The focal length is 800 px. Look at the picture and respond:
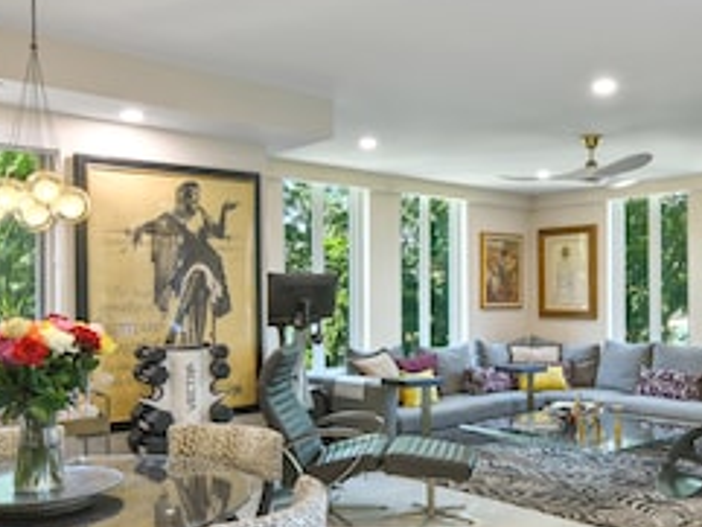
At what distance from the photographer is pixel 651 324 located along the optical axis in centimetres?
797

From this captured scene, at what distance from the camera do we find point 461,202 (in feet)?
28.3

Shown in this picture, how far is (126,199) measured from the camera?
459 cm

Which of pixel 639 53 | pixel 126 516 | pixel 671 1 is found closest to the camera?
pixel 126 516

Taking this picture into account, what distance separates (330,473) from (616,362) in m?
4.27

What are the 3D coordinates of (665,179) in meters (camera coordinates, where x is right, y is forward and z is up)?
(3.14, 7.71, 0.82)

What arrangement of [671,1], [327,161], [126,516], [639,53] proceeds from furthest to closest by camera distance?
[327,161], [639,53], [671,1], [126,516]

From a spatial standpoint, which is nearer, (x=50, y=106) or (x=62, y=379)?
(x=62, y=379)

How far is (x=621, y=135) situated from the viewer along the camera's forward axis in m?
5.76

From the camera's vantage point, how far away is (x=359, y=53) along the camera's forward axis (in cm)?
394

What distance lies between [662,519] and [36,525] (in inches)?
140

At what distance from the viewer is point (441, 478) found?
4.21 meters

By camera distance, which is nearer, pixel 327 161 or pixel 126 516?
pixel 126 516

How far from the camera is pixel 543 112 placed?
5.09m

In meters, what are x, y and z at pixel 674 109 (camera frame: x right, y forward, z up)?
(2.06, 4.95, 0.96)

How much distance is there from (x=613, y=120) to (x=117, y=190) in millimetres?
3168

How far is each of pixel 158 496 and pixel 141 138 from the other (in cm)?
280

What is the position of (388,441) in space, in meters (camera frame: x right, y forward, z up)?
(0.24, 4.57, -1.04)

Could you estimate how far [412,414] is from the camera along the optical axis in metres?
6.73

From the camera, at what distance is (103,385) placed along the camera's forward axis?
4443 mm

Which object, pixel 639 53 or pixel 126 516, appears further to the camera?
pixel 639 53

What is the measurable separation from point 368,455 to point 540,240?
210 inches

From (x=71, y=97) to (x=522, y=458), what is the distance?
4060 millimetres
